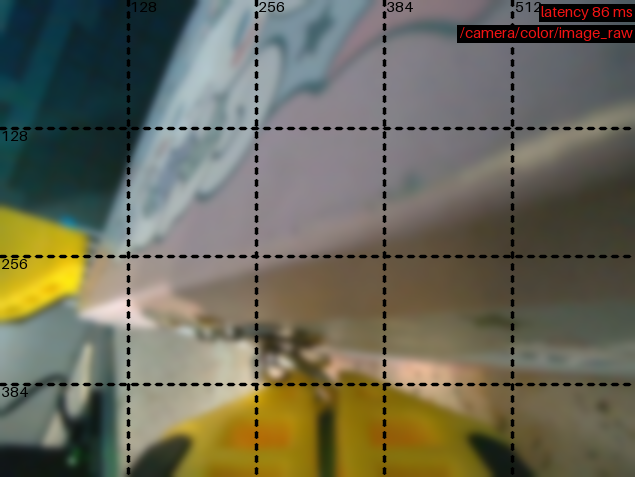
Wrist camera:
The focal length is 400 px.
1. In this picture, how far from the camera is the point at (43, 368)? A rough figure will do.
59 centimeters
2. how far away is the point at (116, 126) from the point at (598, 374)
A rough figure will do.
62 centimeters
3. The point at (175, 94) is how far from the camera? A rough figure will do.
12 centimeters
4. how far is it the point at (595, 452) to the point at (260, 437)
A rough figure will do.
6 centimeters
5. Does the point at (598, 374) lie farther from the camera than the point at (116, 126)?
no
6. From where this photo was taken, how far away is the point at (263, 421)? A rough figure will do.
7 centimeters
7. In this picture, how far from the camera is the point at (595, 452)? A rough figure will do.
7 centimeters
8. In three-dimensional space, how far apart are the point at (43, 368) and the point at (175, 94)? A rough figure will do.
64 centimeters
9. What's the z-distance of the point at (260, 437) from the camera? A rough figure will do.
7 centimeters
